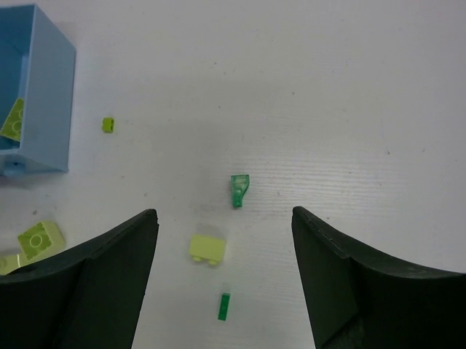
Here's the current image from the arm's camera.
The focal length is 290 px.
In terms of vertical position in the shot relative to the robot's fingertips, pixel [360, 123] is further up.
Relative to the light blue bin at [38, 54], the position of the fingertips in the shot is lower.
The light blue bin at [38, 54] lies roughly 28.5 centimeters from the fingertips.
